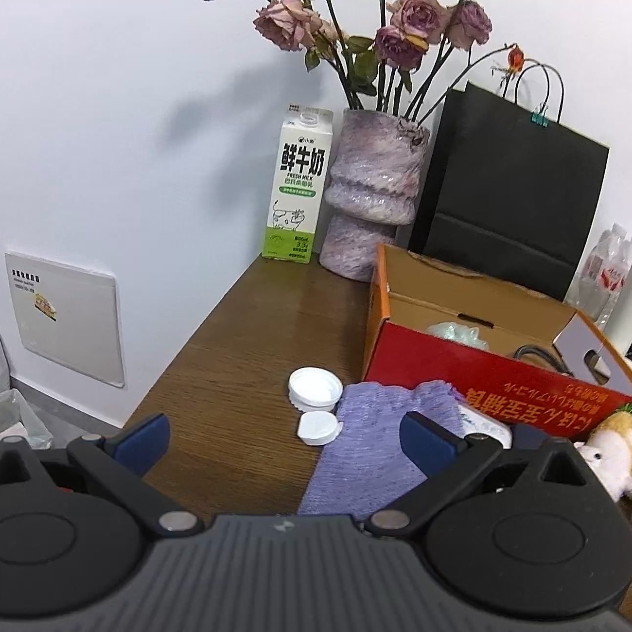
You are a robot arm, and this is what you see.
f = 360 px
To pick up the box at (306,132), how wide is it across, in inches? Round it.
3
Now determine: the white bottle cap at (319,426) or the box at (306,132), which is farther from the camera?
box
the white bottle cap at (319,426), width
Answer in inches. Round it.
1
